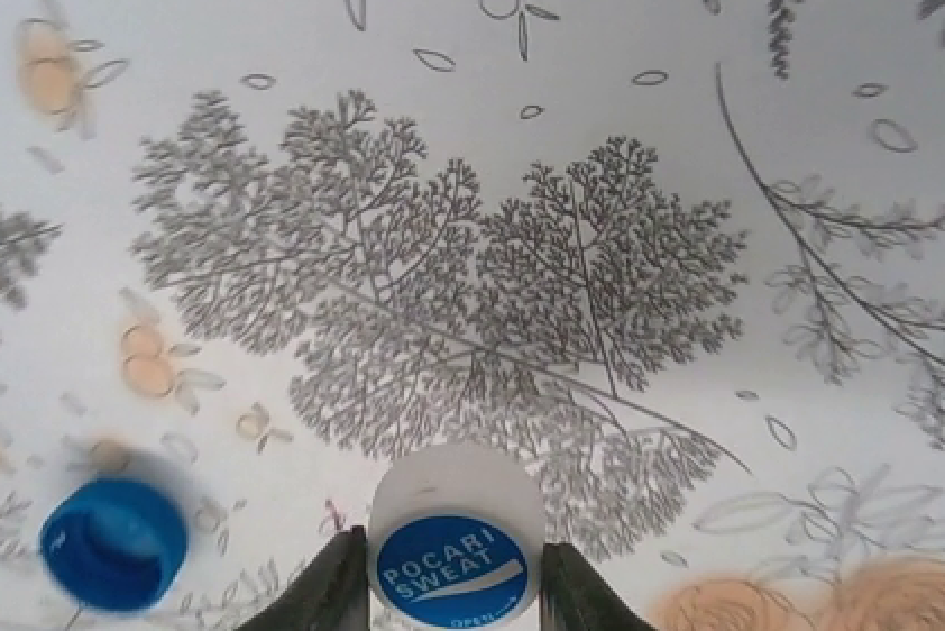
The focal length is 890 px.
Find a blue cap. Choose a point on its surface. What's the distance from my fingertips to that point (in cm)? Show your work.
Where the fingertips would meet: pixel (458, 557), depth ~ 14.9 cm
Blue cap: pixel (113, 542), depth ~ 21.1 cm
Ahead = object depth - fingertip depth = 21.1 - 14.9 = 6.2 cm
Right of the fingertips ~ -8.4 cm
Down from the fingertips ~ 0.5 cm
Straight-line distance = sqrt(ahead**2 + right**2 + down**2) = sqrt(6.2**2 + (-8.4)**2 + 0.5**2) = 10.5 cm
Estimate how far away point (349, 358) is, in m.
0.185
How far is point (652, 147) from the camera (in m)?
0.160
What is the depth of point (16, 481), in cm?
21.0
